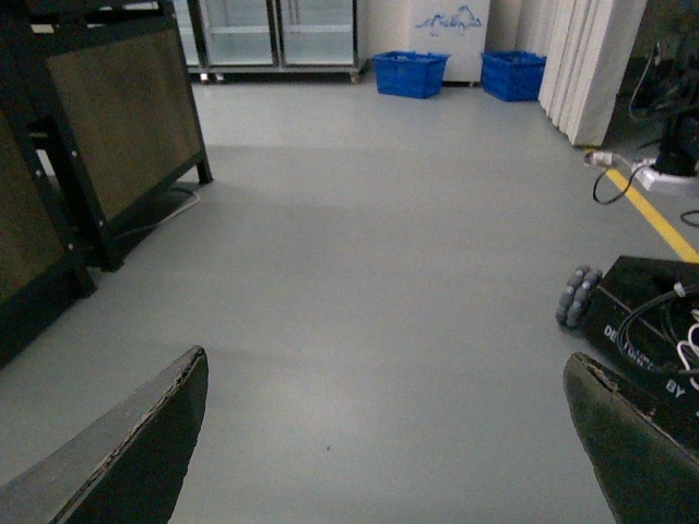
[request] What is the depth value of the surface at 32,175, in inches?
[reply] roughly 40.2 inches
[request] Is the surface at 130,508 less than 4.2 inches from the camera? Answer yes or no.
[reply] yes
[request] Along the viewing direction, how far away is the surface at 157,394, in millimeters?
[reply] roughly 79 millimeters
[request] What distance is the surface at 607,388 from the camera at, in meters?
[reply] roughly 0.083 meters
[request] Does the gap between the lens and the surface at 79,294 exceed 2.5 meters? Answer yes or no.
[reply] no
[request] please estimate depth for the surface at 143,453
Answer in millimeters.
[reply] roughly 73 millimeters
